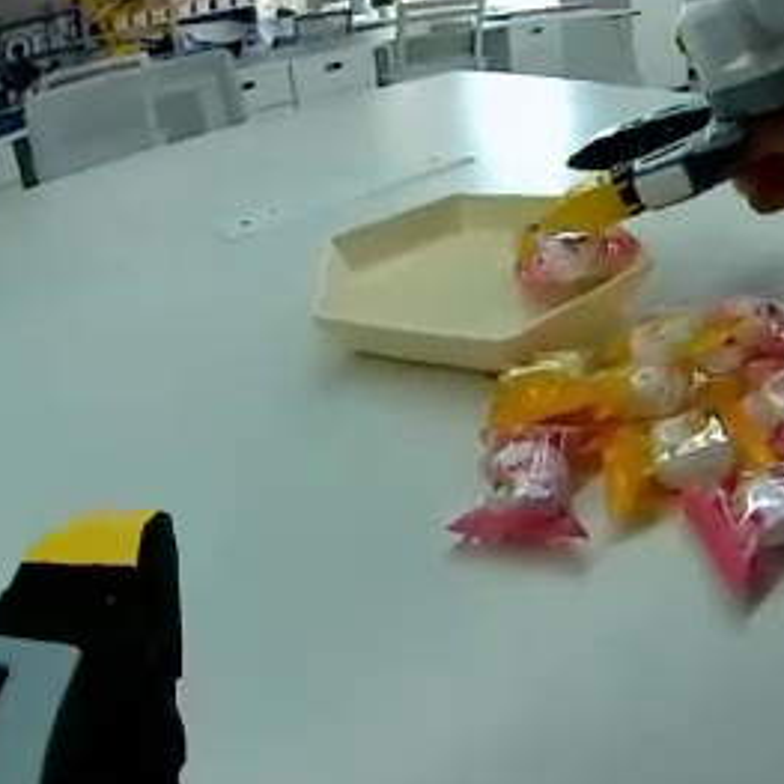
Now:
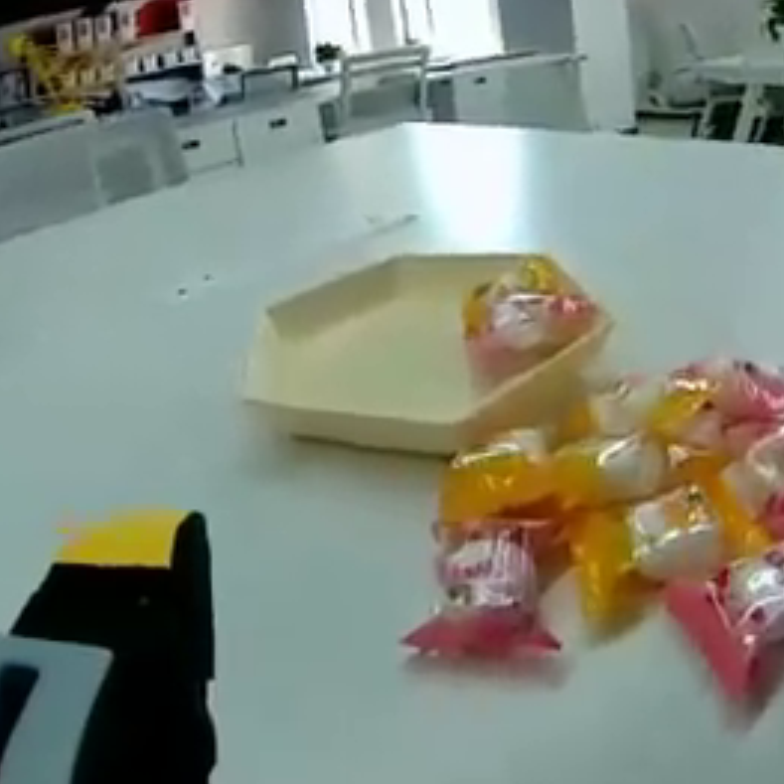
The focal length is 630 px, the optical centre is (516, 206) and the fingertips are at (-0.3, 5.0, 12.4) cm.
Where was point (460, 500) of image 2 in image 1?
[506, 410]
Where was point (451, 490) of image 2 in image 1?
[499, 400]
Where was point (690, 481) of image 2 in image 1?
[707, 402]
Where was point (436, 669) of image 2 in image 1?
[477, 553]
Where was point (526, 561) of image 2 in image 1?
[561, 463]
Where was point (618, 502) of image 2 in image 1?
[645, 417]
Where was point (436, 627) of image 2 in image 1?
[479, 517]
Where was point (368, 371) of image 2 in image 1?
[427, 295]
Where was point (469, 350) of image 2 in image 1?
[520, 279]
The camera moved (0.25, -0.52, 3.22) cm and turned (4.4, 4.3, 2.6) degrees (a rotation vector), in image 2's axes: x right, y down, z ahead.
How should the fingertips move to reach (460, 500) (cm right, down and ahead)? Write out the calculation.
In image 1: (506, 410)
Lens distortion: too large to triangulate
Depth by eye ≈ 22.3 cm
Right of the camera ≈ -2.2 cm
Down from the camera ≈ 11.3 cm
From the fingertips = (right, down, depth) − fingertips = (-2.2, 11.3, 22.3) − (-0.3, 5.0, 12.4) = (-1.9, 6.3, 9.9) cm
Between the fingers? no
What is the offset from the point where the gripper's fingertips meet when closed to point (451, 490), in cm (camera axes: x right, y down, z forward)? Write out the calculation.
In image 1: (499, 400)
Lens distortion: too large to triangulate
Depth by eye ≈ 23.1 cm
Right of the camera ≈ -2.6 cm
Down from the camera ≈ 11.3 cm
From the fingertips = (right, down, depth) − fingertips = (-2.6, 11.3, 23.1) − (-0.3, 5.0, 12.4) = (-2.3, 6.3, 10.7) cm
Between the fingers? no
